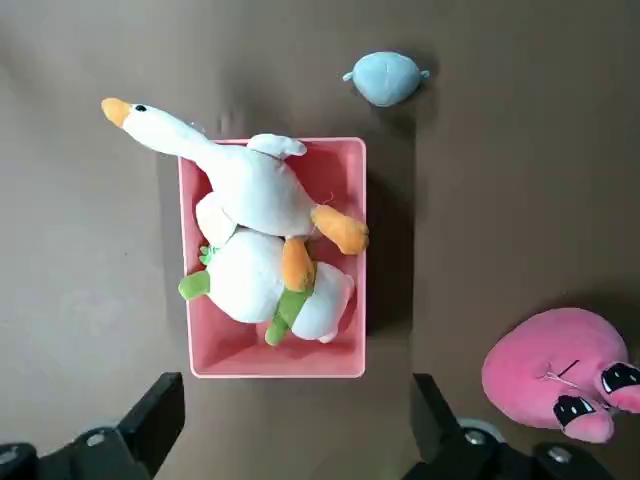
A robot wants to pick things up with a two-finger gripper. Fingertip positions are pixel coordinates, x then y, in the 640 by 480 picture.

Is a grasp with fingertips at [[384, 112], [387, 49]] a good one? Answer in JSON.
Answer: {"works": true}

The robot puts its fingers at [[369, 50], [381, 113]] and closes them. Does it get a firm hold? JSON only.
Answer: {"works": true}

